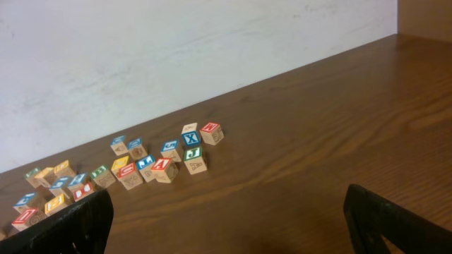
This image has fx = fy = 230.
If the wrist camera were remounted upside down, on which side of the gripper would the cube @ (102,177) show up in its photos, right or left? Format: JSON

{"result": "right"}

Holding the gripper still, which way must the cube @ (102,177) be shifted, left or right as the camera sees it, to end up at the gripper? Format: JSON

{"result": "right"}

